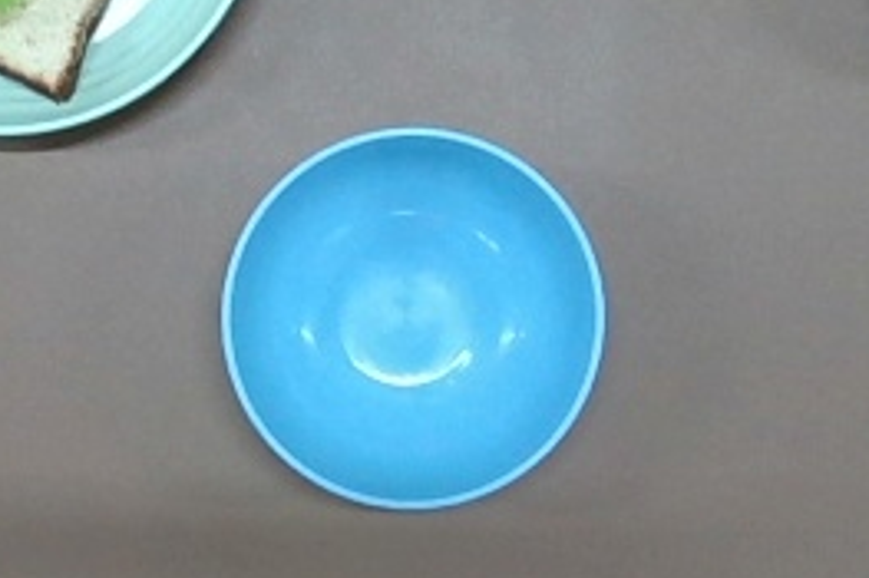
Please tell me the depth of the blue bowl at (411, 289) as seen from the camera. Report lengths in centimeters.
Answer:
49.6 cm.
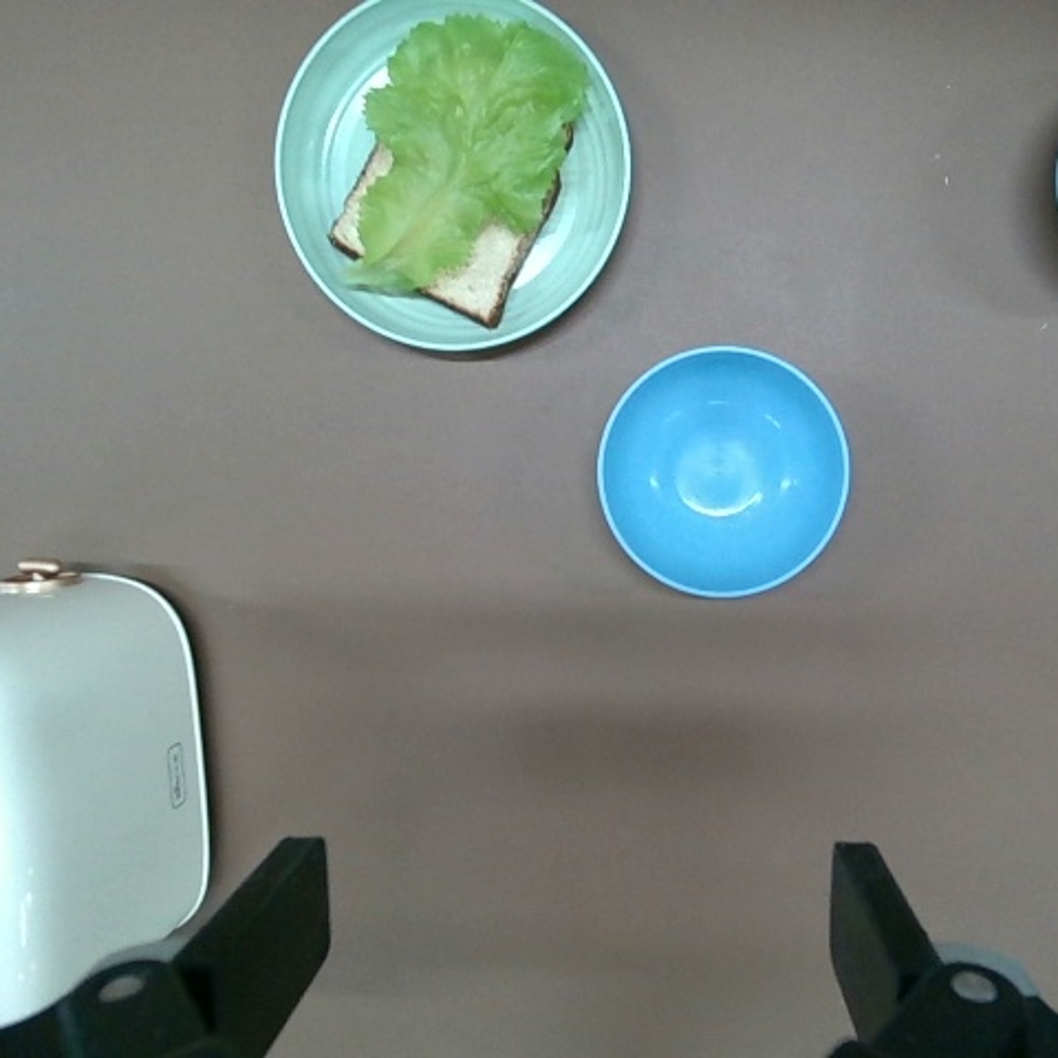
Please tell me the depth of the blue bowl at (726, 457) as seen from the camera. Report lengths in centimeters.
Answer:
50.1 cm.
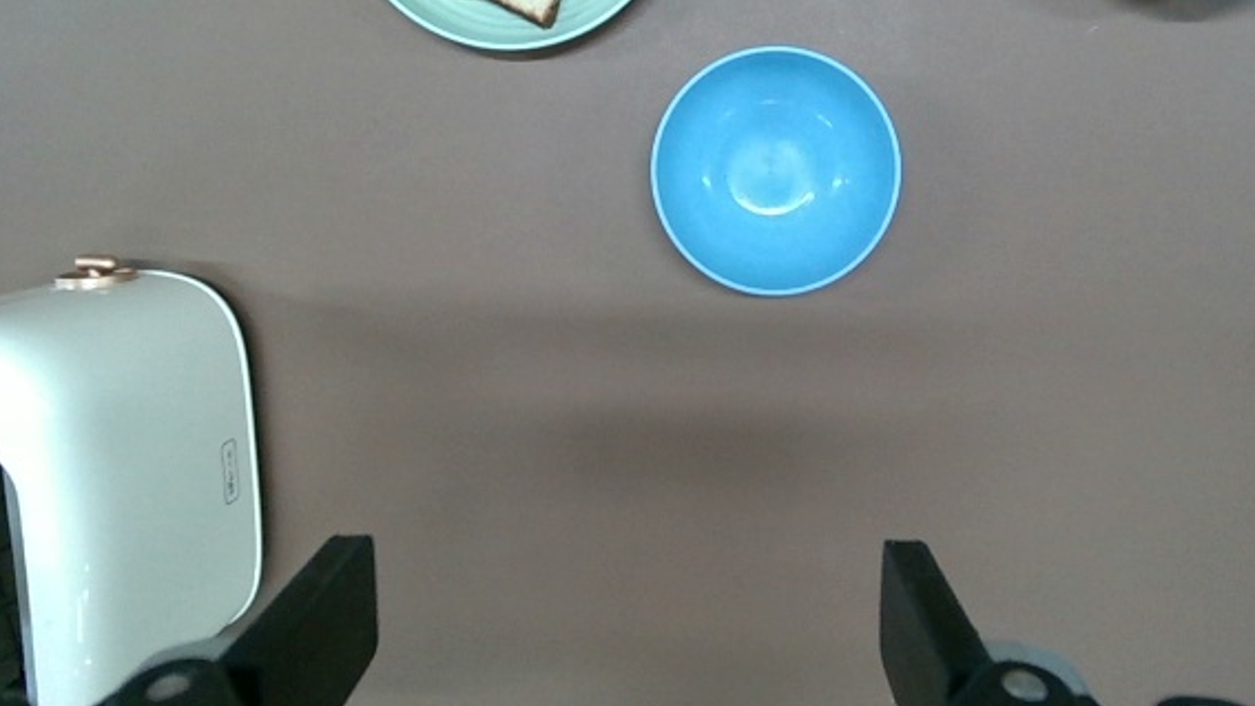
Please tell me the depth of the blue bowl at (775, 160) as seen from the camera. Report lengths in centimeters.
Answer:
50.8 cm.
